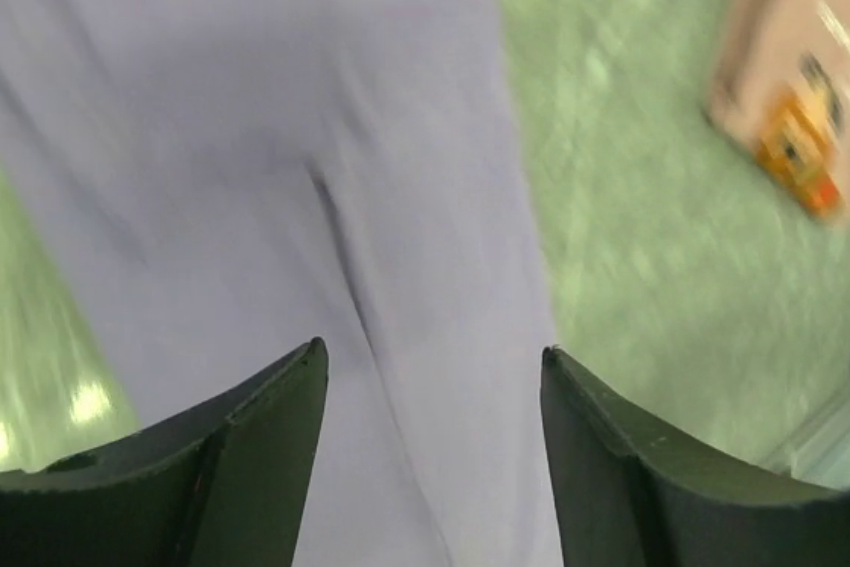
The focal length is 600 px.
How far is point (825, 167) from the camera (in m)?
0.491
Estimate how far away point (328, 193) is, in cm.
28.5
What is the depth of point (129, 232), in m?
0.240
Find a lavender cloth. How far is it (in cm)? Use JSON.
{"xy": [247, 123], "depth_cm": 25.8}
